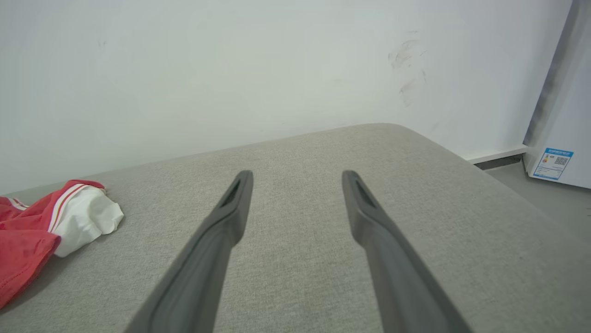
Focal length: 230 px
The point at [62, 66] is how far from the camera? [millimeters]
503 mm.

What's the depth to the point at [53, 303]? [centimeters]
20.4 cm.

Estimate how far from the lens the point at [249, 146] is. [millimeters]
463 mm.

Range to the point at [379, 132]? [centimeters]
45.1 cm.

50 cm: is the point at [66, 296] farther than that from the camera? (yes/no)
No.

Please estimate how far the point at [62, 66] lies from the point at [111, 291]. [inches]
23.3 in.

